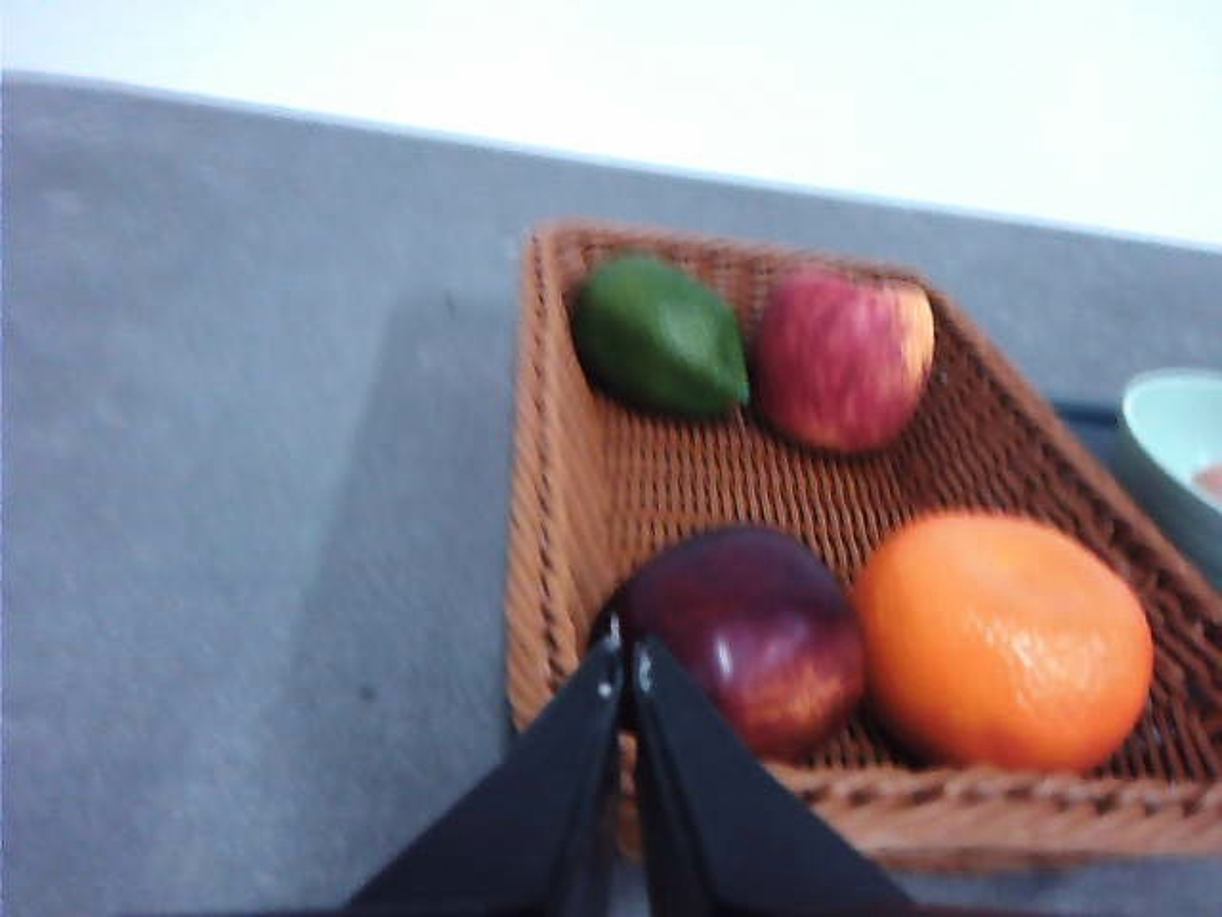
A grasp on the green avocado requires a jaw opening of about 7.4 centimetres.
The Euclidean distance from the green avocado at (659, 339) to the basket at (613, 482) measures 6.1 centimetres.
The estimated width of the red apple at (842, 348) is 6.9 centimetres.
